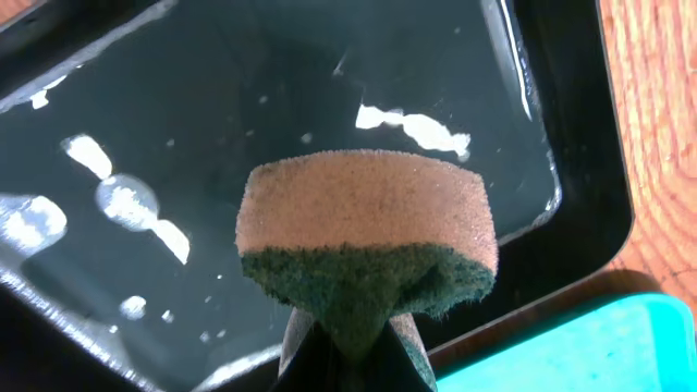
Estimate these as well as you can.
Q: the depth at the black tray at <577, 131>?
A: ~5.8 in
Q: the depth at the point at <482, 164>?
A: ~6.7 in
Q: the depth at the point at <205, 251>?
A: ~6.8 in
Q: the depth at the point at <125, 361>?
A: ~7.6 in
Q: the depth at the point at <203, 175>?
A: ~6.1 in
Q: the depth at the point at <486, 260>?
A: ~2.8 in
